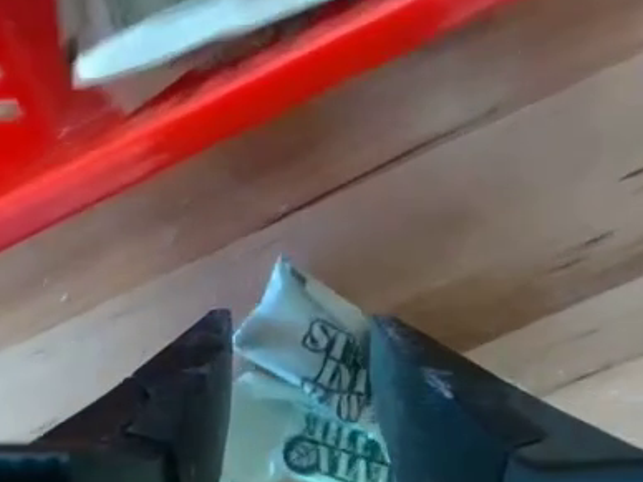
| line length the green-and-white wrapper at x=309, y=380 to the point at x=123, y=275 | 4.5cm |
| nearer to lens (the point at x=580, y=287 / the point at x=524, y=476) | The point at x=524, y=476 |
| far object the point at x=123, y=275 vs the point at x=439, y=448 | The point at x=123, y=275 |
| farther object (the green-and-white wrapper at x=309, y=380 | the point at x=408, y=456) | The green-and-white wrapper at x=309, y=380 |
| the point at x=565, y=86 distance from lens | 11.3cm |
